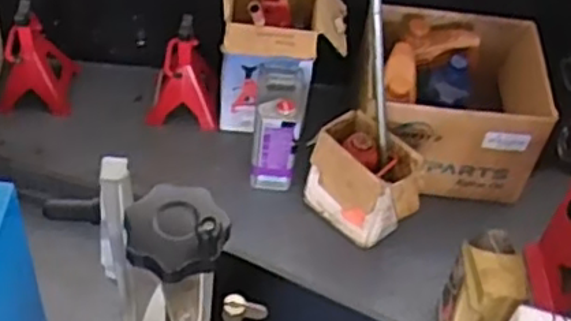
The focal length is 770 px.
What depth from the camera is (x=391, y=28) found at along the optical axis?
186.4cm

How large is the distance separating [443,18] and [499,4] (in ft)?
0.434

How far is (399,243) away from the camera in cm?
172.4

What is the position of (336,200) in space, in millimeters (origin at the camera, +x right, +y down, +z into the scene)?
(110, 85, 1651)

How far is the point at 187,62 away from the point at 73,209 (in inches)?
45.43

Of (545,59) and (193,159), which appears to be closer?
(545,59)

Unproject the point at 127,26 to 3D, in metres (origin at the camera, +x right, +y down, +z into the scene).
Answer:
(-0.384, -0.326, 1.851)

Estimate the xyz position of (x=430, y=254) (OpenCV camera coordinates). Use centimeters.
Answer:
(31.9, 20.7, 169.8)

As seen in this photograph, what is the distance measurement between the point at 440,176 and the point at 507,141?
0.556 ft

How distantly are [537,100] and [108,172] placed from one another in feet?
4.182

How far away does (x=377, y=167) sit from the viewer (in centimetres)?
160.3

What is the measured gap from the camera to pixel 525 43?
1.725m

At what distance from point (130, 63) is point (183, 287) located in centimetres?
143.8

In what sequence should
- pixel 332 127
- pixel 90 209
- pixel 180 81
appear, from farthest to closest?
pixel 180 81 → pixel 332 127 → pixel 90 209

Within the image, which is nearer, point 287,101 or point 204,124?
point 287,101

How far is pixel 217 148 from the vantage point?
1877 millimetres

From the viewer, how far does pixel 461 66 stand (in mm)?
1711

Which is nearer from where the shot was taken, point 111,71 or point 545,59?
point 545,59

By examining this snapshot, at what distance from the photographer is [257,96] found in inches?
66.05

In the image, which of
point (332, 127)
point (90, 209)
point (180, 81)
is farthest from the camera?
point (180, 81)

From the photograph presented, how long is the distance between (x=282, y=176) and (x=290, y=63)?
25.3 centimetres

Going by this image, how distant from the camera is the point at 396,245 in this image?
5.661ft

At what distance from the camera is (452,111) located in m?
1.621
